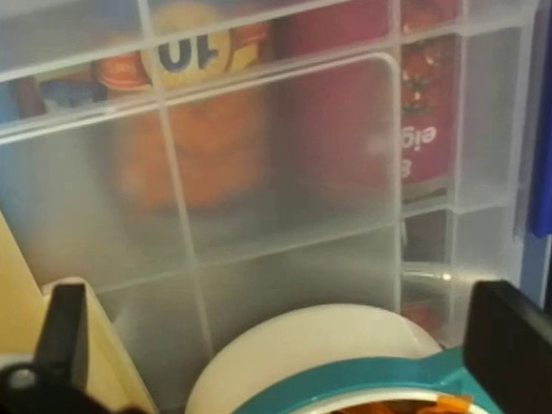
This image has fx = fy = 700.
Q1. What's the depth to the cream bowl @ <318, 333>? Give it in inches. Roughly is fine.
A1. It's about 11 inches away.

Q2. What's the z-distance of the surface at <8, 139> from the camera? Give it in inches. Roughly is fine.
A2. 9 inches, roughly.

Q3. How far does the surface at <173, 20> lie from the point of view of this shot? Give it in inches. Roughly is fine.
A3. Maybe 9 inches.

Q4. Is it the surface at <196, 40> or the surface at <457, 203> that's closer to the camera?
A4. Should be the surface at <196, 40>.

Q5. Pick the nearer of the surface at <179, 35> and the surface at <194, 258>.
A5. It looks like the surface at <179, 35> is nearer.

